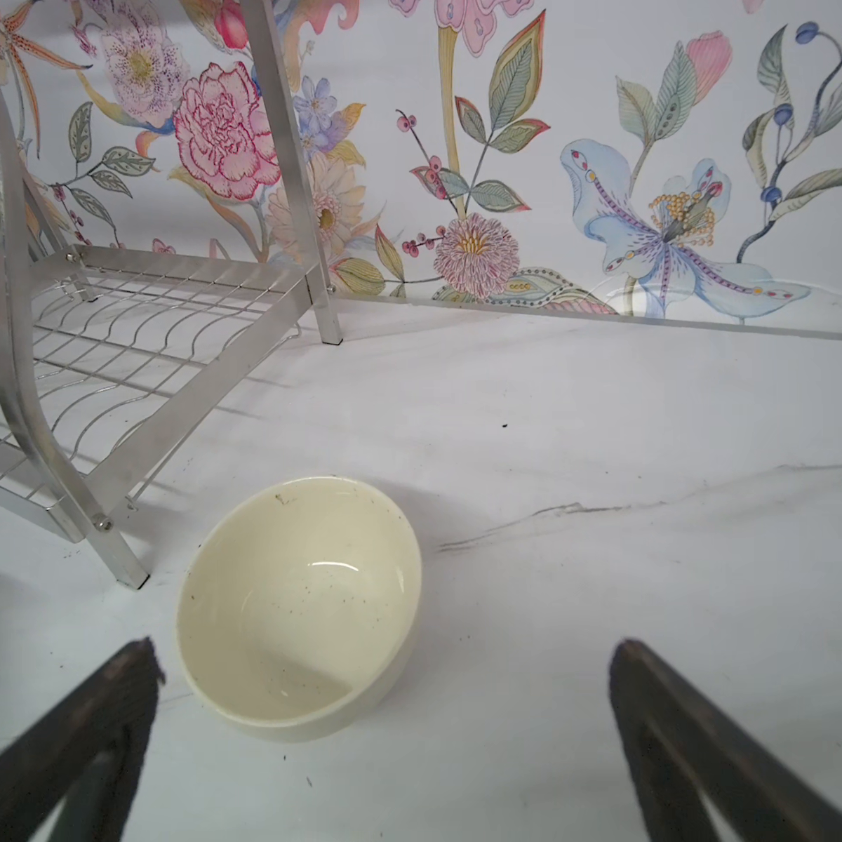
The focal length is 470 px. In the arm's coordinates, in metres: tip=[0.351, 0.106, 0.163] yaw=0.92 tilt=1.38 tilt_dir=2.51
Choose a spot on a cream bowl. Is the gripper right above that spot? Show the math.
Cream bowl: at (304, 583)
Spot straight below the gripper: below the image
Error right in the image ≈ -0.057 m
Error up in the image ≈ 0.113 m
Image right, in the arm's axes = (cos(yaw), sin(yaw)) = (cos(0.92), sin(0.92)) = (0.606, 0.796)
Image up, in the arm's axes = (-sin(yaw), cos(yaw)) = (-0.796, 0.606)
Move = error right × image right + error up × image up = -0.057 × (0.606, 0.796) + 0.113 × (-0.796, 0.606) = (-0.124, 0.023) m
Target = tip + move = (0.351, 0.106) + (-0.124, 0.023) = (0.227, 0.129) m
Length of the move = √((-0.124)² + 0.023²) = 0.126 m
Lined up (within 0.02 m)? 0.126 ≥ 0.02, so no
